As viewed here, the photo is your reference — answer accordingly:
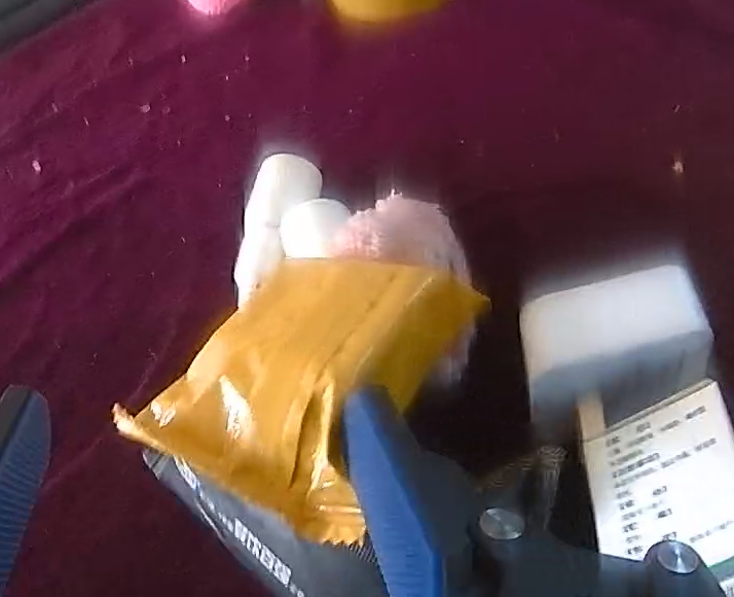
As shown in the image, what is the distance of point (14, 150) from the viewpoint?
419mm

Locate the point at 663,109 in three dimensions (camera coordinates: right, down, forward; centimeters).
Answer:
(12.7, -7.2, 23.4)

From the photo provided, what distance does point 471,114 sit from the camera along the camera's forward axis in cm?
27.3

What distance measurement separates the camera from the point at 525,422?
0.182 metres

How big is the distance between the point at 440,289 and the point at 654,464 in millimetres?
63

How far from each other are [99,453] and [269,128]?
0.611ft

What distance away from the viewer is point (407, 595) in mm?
81

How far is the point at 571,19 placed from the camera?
29.1 centimetres

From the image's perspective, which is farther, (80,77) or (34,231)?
(80,77)

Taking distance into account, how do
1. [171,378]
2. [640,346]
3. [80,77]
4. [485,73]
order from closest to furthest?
[640,346] < [171,378] < [485,73] < [80,77]

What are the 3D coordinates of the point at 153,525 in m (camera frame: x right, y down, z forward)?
(-0.068, 0.078, 0.197)

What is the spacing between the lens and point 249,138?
1.053ft

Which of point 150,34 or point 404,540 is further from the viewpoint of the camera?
point 150,34

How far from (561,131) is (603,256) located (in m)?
0.067

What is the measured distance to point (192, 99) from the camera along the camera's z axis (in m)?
0.369

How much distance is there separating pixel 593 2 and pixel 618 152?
11.5 centimetres

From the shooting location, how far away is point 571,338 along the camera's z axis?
14.4 cm
